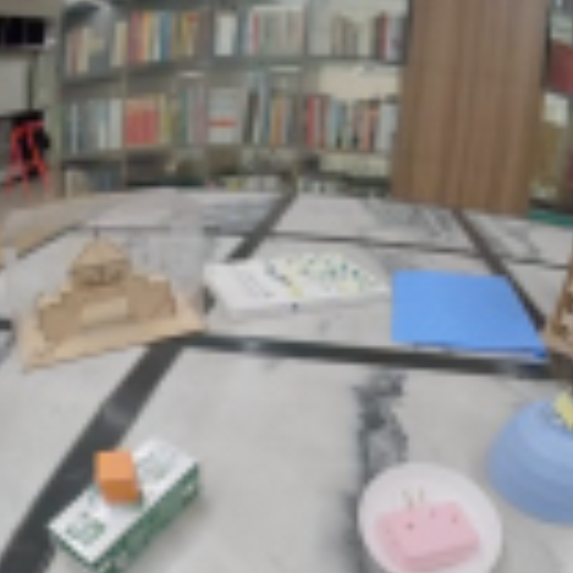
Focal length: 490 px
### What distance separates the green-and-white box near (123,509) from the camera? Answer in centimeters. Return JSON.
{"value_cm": 32.1}

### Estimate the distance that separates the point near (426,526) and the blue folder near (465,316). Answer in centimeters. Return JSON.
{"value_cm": 49.2}

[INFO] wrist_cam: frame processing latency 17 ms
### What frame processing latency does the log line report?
17 ms

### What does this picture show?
It shows an assortment of small objects laid out on a marble-patterned surface in front of bookshelves.

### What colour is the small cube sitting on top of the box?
Orange

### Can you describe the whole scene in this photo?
Several objects are spread over a pale marble-patterned surface with dark strips, including a wooden model of a building, a flat blue item, a box with a small cube on it, and a plate holding a pink object. Part of a rounded light blue object shows at the right edge. Shelves full of books and a wooden panel stand in the background.

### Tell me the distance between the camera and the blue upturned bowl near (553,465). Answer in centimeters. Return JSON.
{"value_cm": 34.7}

